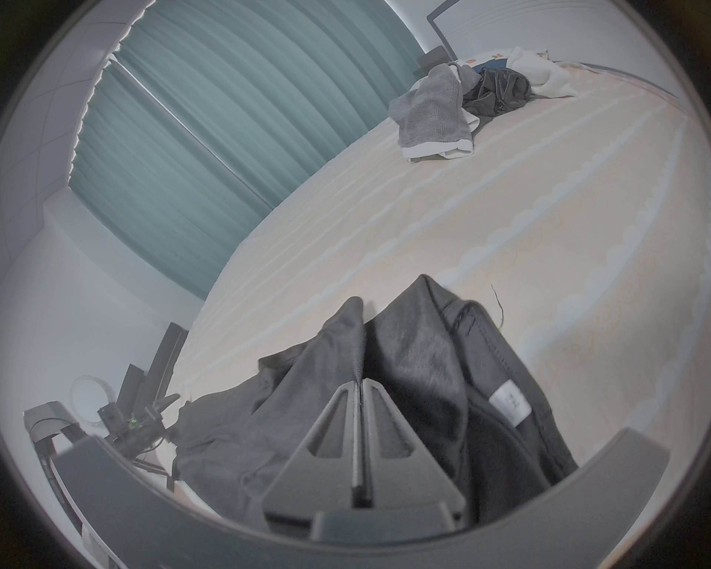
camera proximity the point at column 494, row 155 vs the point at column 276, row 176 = The point at column 494, row 155.
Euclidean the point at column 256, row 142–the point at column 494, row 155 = 158 cm.
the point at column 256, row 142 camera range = 113 cm.
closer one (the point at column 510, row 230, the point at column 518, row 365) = The point at column 518, row 365.
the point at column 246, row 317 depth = 35 cm.
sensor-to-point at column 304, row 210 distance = 55 cm.
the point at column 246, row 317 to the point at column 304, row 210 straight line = 36 cm.
